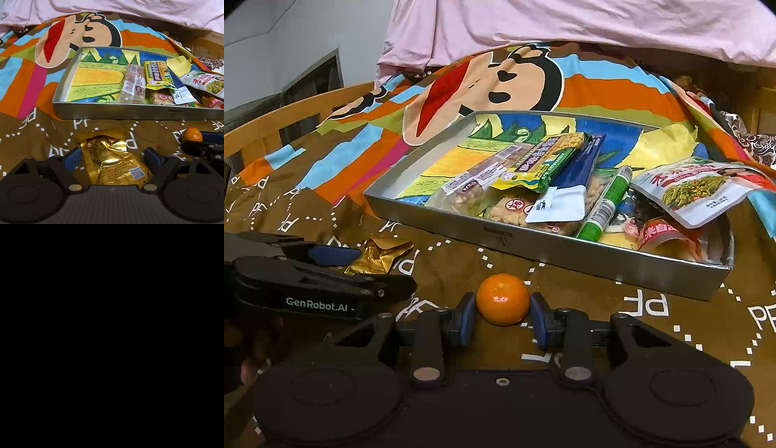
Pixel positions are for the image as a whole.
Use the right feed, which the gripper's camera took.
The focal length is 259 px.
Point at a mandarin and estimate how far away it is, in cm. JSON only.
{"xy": [502, 299], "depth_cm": 13.2}
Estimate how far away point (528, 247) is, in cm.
18.6
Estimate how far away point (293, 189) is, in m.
0.28
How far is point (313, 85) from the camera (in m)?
1.20
